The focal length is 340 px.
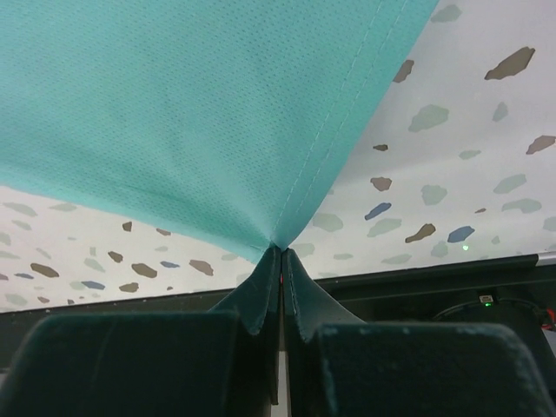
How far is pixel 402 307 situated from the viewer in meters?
0.238

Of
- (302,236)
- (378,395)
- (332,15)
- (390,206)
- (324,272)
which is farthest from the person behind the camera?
(324,272)

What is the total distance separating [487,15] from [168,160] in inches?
5.14

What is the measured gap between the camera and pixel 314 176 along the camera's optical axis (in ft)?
0.507

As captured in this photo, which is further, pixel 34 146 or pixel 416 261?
pixel 416 261

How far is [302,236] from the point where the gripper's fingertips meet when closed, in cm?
4.9

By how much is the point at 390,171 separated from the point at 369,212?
29 mm

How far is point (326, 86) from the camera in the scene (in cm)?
12.6

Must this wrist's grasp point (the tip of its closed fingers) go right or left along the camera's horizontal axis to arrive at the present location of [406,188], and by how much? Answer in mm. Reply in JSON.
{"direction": "right", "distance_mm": 60}

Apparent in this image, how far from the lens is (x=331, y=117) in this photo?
135 mm

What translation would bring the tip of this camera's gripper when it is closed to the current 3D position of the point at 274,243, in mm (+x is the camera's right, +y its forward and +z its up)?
(-3, 15, 4)

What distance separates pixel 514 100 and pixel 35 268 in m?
0.290

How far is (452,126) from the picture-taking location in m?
0.137

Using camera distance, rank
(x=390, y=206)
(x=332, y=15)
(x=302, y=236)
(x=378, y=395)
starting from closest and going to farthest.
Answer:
1. (x=378, y=395)
2. (x=332, y=15)
3. (x=390, y=206)
4. (x=302, y=236)

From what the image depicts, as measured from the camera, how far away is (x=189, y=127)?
5.54 inches

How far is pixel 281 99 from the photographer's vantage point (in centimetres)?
12.9

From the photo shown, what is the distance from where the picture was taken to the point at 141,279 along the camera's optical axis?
0.238m

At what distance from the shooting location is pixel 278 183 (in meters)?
0.156

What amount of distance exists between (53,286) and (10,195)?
103 millimetres

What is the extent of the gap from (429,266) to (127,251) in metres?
0.191

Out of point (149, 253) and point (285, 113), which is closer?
point (285, 113)

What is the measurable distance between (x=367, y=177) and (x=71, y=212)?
6.21 inches

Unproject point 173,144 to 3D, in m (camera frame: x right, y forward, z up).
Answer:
(-0.048, 0.147, 0.030)

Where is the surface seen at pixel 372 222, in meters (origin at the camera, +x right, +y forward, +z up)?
(0.047, 0.185, -0.005)

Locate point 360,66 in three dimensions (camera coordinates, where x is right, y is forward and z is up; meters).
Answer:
(0.027, 0.121, 0.052)

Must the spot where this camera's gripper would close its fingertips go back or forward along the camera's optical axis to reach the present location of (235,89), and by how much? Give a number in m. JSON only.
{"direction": "back", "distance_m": 0.022}
